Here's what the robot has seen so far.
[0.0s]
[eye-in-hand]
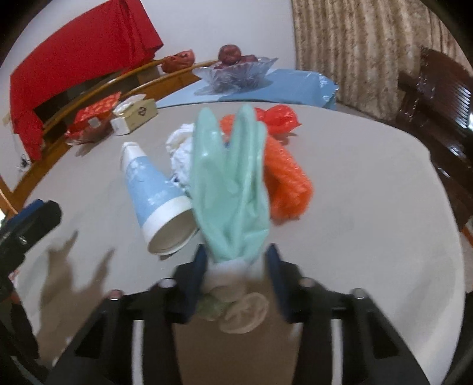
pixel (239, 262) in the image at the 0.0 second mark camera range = 4.0 inches
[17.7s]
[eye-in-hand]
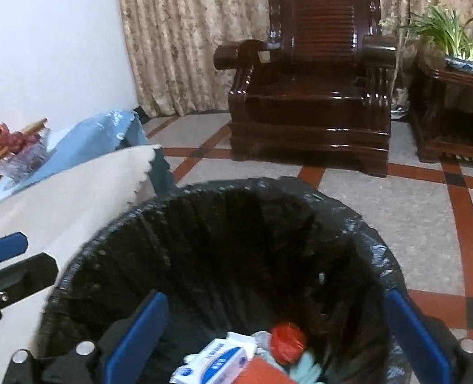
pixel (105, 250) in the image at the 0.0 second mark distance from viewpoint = 6.2 inches
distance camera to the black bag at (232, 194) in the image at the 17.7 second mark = 12.2 inches
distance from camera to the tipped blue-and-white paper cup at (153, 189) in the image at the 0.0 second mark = 4.5 inches
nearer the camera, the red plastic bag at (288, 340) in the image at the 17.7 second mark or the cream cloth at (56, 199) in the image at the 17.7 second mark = The red plastic bag
